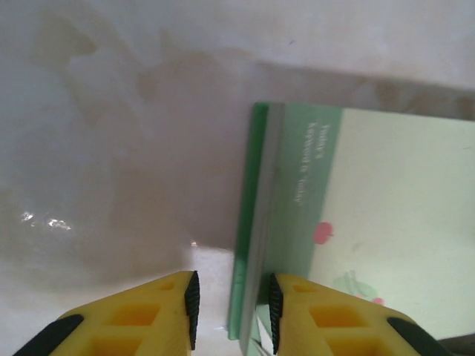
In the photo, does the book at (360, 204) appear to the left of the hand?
no
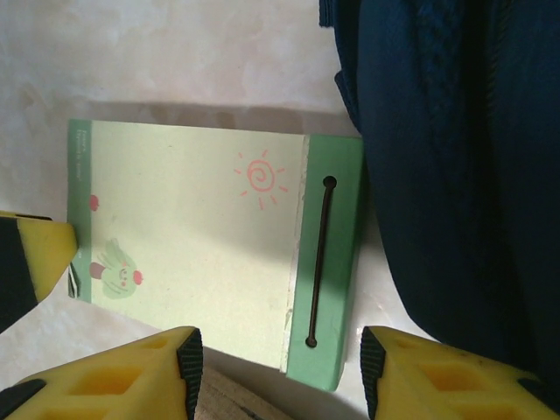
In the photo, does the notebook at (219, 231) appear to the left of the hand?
yes
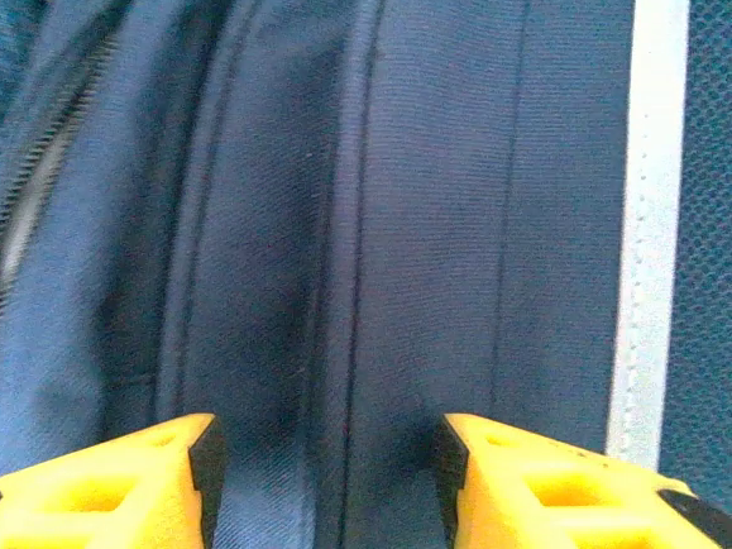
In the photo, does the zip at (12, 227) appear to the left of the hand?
yes
